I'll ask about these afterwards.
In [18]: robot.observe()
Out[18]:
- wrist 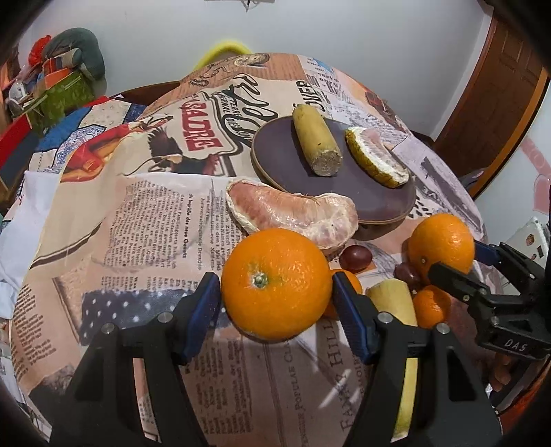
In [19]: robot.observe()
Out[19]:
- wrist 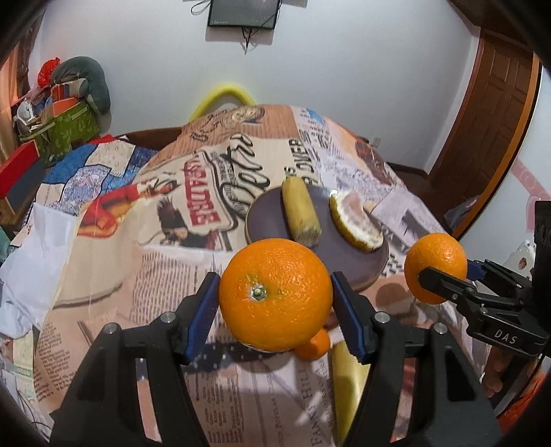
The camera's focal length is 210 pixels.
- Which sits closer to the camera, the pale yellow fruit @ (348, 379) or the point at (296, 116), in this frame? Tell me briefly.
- The pale yellow fruit @ (348, 379), I think.
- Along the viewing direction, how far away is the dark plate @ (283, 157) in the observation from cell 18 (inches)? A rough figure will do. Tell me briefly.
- 8 inches from the camera.
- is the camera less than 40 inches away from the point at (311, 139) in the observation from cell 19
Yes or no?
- Yes.
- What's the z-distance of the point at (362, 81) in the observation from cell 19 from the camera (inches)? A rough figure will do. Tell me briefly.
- 48 inches or so.
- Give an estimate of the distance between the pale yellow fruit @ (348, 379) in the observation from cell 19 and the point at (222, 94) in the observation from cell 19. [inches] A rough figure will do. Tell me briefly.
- It's about 57 inches.
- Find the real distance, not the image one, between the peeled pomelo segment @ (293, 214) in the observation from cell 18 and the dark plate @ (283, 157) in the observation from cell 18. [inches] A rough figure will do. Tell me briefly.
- Best guess: 3 inches.
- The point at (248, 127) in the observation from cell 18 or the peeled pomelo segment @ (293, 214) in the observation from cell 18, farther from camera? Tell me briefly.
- The point at (248, 127) in the observation from cell 18 is the farther one.
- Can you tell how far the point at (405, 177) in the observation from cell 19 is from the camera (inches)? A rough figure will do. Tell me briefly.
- Roughly 74 inches from the viewpoint.
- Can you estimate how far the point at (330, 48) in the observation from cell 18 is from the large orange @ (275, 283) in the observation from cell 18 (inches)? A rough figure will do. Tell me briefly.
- It comes to 62 inches.
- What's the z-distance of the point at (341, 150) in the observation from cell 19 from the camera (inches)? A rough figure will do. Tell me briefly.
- The point at (341, 150) in the observation from cell 19 sits about 22 inches away.
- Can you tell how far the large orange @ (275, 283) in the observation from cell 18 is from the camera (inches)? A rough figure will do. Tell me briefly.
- Depth: 4 inches.
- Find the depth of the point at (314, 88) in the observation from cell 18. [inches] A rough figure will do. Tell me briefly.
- Somewhere near 16 inches.
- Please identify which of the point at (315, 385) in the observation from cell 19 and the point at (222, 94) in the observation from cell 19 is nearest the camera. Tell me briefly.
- Going with the point at (315, 385) in the observation from cell 19.
